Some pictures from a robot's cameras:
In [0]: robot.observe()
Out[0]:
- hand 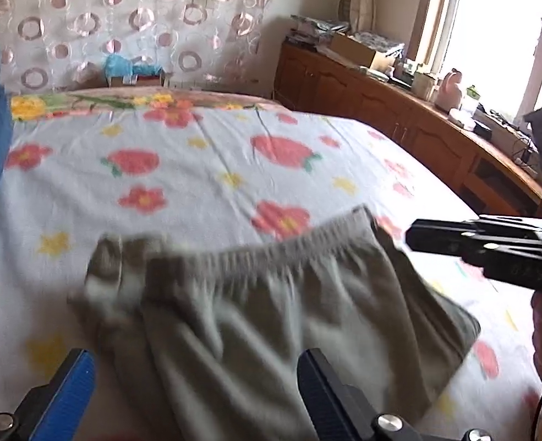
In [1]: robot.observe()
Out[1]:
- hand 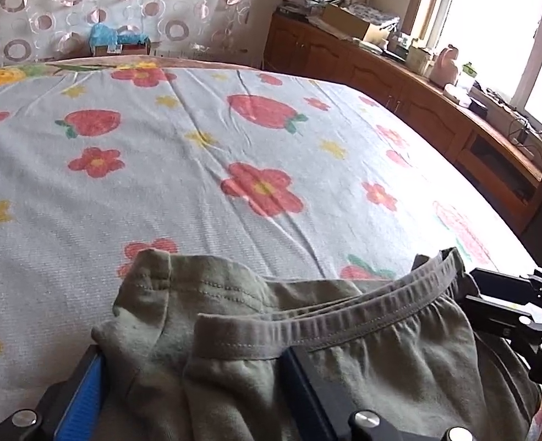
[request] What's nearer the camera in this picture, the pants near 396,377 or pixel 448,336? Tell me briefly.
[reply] The pants near 396,377 sits closer.
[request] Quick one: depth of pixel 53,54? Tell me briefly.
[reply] Around 1478 mm.
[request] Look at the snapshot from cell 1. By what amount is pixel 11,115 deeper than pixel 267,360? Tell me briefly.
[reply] Pixel 11,115 is 104 mm farther back.
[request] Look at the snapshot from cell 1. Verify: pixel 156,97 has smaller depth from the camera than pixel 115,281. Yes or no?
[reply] No.
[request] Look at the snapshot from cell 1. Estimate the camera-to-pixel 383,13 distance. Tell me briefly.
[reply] 1699 mm.
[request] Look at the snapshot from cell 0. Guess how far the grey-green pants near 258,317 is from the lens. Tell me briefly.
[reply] That's 149 mm.
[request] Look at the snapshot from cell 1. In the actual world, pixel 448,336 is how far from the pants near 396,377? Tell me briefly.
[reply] Best guess: 42 mm.
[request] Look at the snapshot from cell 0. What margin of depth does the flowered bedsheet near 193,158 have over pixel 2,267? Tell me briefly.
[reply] Estimated 144 mm.
